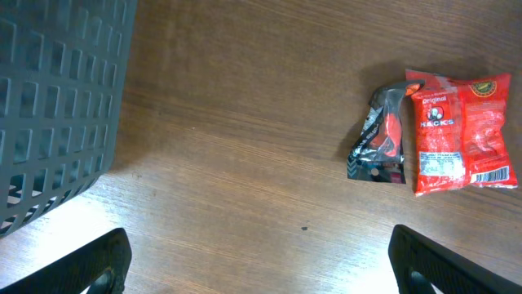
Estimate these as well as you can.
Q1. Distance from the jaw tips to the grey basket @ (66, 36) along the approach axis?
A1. Still 17 cm.

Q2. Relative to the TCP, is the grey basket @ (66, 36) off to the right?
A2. No

